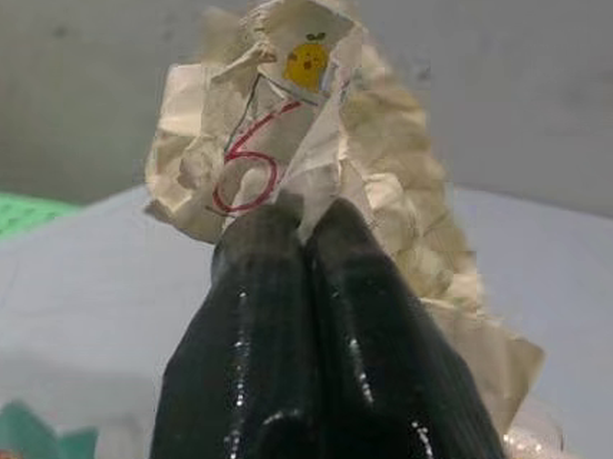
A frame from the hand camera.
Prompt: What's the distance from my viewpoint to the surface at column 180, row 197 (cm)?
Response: 13.2 cm

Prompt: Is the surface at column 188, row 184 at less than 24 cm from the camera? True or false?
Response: True

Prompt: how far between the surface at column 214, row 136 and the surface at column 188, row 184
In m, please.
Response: 0.012 m

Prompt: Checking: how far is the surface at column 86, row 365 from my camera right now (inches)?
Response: 12.9 in

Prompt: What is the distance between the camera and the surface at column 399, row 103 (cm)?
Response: 15.0 cm

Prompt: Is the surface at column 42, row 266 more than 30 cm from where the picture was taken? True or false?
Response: True

